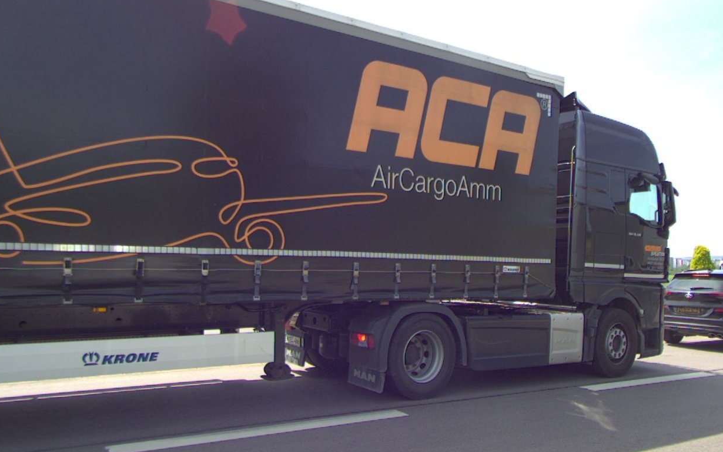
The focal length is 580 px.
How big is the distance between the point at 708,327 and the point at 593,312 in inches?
219

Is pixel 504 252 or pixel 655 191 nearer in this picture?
pixel 504 252

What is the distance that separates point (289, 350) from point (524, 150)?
4.02 metres

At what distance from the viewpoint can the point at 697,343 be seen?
40.6 feet

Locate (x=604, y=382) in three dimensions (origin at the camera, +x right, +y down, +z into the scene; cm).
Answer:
(327, 204, 783)

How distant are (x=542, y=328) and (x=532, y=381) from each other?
2.27ft

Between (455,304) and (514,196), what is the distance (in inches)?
83.3

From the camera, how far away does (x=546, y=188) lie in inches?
312

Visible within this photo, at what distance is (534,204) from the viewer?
7746 mm

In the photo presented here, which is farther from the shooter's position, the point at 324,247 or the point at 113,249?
the point at 324,247

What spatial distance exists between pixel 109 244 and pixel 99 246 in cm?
8

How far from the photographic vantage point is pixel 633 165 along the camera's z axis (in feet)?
29.3

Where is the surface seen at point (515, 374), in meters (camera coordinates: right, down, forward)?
(2.14, 1.98, 8.01)

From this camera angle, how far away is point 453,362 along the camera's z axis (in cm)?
714

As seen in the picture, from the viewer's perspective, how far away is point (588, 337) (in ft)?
27.1

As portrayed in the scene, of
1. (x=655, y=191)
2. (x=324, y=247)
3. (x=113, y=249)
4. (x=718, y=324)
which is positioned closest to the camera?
(x=113, y=249)

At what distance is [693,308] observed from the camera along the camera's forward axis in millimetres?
12313

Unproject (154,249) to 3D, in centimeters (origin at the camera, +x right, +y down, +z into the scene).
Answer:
(-181, 20, 499)

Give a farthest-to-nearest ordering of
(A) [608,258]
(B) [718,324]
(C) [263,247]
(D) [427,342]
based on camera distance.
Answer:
(B) [718,324], (A) [608,258], (D) [427,342], (C) [263,247]

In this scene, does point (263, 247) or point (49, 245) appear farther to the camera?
point (263, 247)

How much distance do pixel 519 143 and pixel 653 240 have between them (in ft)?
10.6

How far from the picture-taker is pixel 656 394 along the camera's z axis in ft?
23.6

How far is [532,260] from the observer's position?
7.64m
